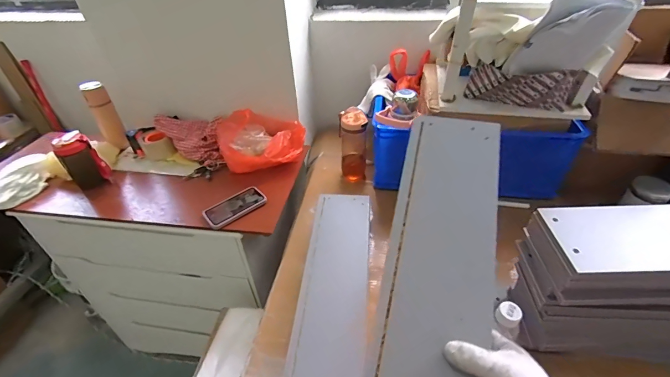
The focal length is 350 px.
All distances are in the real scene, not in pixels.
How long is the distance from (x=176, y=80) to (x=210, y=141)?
241 mm

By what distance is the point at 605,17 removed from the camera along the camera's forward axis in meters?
0.628

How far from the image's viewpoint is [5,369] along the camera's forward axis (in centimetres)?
142.5

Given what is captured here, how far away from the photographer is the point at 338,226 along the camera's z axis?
0.824 metres

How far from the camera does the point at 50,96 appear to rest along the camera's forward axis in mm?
1473

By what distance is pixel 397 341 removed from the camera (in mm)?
382

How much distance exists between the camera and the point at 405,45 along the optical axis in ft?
3.664

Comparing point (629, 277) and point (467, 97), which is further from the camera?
point (467, 97)

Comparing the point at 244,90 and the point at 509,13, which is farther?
the point at 244,90

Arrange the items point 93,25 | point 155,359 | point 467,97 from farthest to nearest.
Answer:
point 155,359, point 93,25, point 467,97

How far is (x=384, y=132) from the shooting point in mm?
907

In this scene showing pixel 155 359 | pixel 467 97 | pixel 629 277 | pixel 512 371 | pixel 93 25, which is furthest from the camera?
pixel 155 359

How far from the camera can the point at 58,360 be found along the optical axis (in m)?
1.478

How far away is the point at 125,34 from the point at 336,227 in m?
0.855

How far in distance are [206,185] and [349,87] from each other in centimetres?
59.7

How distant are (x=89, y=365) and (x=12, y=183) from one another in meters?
0.906

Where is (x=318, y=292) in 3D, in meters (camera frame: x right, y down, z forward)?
(-0.031, 0.202, 0.672)

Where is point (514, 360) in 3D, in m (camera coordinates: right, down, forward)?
(0.179, 0.171, 0.340)

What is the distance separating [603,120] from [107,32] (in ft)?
4.789

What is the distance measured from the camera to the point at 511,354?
1.143 feet

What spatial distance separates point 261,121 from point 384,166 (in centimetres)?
41.0

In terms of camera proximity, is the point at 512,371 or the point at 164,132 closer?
the point at 512,371

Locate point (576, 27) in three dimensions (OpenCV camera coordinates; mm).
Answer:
(449, -299, 631)
